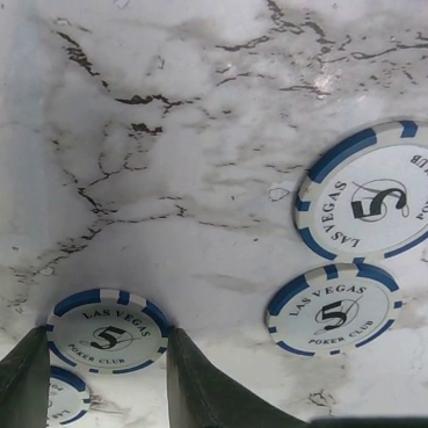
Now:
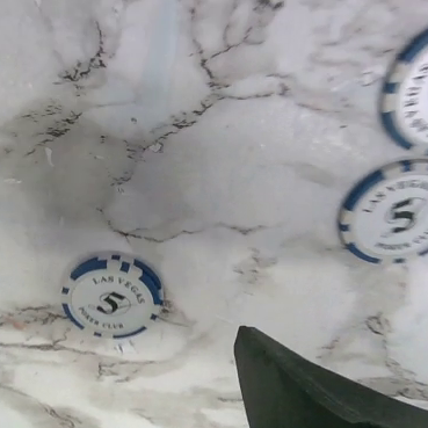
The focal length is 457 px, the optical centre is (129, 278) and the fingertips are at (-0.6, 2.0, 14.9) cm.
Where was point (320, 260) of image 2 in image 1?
[252, 353]
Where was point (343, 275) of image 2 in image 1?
[279, 363]
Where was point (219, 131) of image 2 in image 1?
[116, 253]
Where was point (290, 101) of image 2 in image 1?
[191, 220]
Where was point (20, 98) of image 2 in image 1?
out of view
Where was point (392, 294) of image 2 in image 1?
[332, 374]
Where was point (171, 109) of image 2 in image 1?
[55, 236]
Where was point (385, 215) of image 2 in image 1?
[314, 317]
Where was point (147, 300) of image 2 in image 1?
[75, 396]
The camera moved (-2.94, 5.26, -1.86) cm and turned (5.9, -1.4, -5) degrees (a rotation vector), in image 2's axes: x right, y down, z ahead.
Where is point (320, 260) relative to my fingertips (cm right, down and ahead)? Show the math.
In image 1: (252, 353)
Lens distortion: small
With the camera's turn undone = (252, 353) rotated by (-5.9, 1.4, 5) degrees = (258, 414)
Parallax in y = 414 - 260 = 154 px
Pixels from centre = 414 - 278 = 136 px
Depth = (focal length · move down - pixels from centre · move ahead) / parallax = (457 · 5.26 - 136 · (-1.86)) / 154 = (2403.82 - (-252.96)) / 154 = 2656.78 / 154 = 17.3 cm
Right of the camera = (x - centre x) · depth / focal length = (320 - 129) · 17.3 / 457 = 7.2 cm
Down from the camera = (y - centre y) · depth / focal length = (260 - 278) · 17.3 / 457 = -0.7 cm
Offset = (right, down, depth) - fingertips = (7.2, -0.7, 17.3) - (-0.6, 2.0, 14.9) = (7.8, -2.7, 2.4) cm
Is that point where the fingertips would close? no
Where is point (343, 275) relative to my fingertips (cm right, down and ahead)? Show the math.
In image 1: (279, 363)
Lens distortion: small
With the camera's turn undone = (279, 363) rotated by (-5.9, 1.4, 5) degrees = (285, 428)
Parallax in y = 428 - 275 = 153 px
Pixels from centre = 428 - 278 = 150 px
Depth = (focal length · move down - pixels from centre · move ahead) / parallax = (457 · 5.26 - 150 · (-1.86)) / 153 = (2403.82 - (-279)) / 153 = 2682.82 / 153 = 17.5 cm
Right of the camera = (x - centre x) · depth / focal length = (343 - 129) · 17.5 / 457 = 8.2 cm
Down from the camera = (y - centre y) · depth / focal length = (275 - 278) · 17.5 / 457 = -0.1 cm
Offset = (right, down, depth) - fingertips = (8.2, -0.1, 17.5) - (-0.6, 2.0, 14.9) = (8.8, -2.1, 2.6) cm
Is that point where the fingertips would close? no
